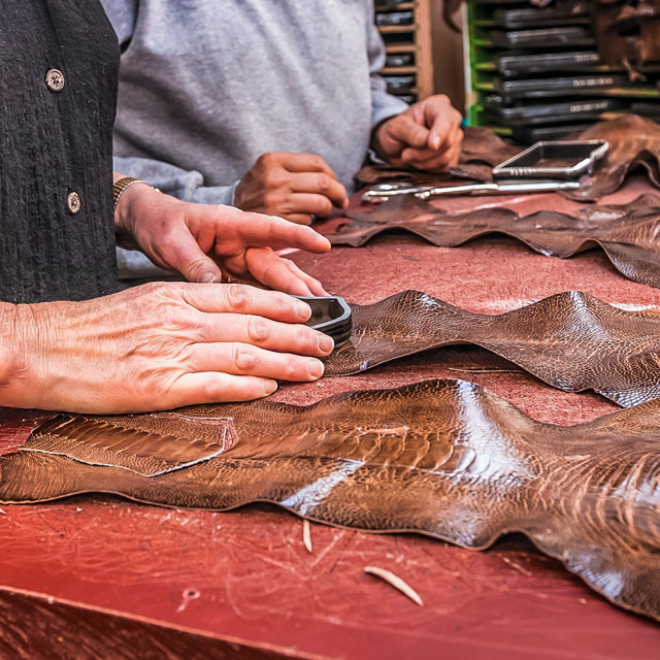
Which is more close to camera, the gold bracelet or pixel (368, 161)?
The gold bracelet.
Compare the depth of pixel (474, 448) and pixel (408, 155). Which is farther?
Pixel (408, 155).
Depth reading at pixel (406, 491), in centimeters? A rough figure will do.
About 60 cm.
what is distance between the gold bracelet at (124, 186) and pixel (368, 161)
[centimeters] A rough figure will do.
About 47 cm.
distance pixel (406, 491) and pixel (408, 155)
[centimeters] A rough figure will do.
About 73 cm.
